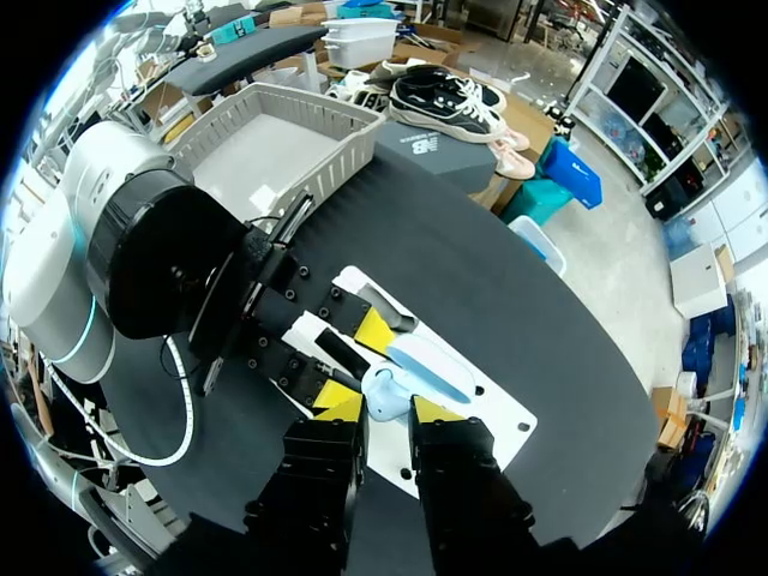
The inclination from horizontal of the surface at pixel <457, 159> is 7 deg.
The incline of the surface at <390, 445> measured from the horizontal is 1 deg.
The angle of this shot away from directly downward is 18 deg.
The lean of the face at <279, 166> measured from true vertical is 90 deg.
